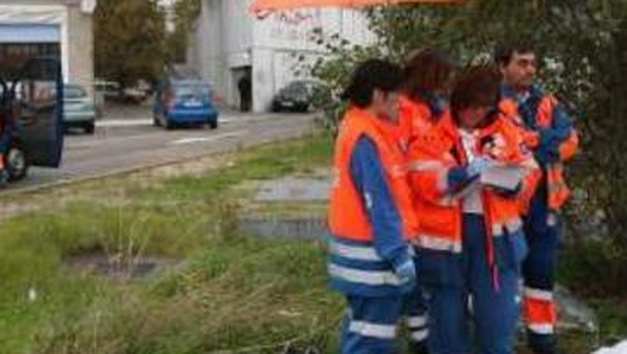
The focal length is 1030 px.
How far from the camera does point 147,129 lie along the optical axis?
96.7ft

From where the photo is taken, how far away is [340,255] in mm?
4343

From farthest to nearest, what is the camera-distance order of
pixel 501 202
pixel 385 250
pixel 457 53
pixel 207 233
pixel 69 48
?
1. pixel 69 48
2. pixel 207 233
3. pixel 457 53
4. pixel 501 202
5. pixel 385 250

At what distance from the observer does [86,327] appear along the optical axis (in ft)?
17.0

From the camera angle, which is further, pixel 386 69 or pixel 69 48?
pixel 69 48

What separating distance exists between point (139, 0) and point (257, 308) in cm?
3894

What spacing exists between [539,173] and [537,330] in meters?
0.93

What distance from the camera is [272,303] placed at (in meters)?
6.08

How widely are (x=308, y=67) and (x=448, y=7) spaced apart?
1.33 meters

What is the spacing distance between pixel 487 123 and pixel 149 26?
40456 millimetres

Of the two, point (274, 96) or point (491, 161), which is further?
point (274, 96)

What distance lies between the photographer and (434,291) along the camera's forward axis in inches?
192

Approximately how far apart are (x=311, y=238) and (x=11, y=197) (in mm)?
5755

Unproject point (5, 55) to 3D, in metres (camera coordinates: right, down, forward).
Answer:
(-9.25, -3.66, 30.07)

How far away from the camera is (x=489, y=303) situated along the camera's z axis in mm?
4982

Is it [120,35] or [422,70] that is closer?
[422,70]

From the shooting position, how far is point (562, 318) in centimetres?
630

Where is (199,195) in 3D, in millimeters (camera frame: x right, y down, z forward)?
(-1409, 231, 12555)

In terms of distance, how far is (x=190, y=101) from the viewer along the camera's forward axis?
28842 mm

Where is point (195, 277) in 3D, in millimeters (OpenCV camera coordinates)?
(-764, 651, 6610)

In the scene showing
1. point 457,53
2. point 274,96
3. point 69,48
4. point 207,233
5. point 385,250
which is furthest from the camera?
point 274,96

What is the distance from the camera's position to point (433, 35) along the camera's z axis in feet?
22.4

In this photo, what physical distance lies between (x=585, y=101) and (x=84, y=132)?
22.5m
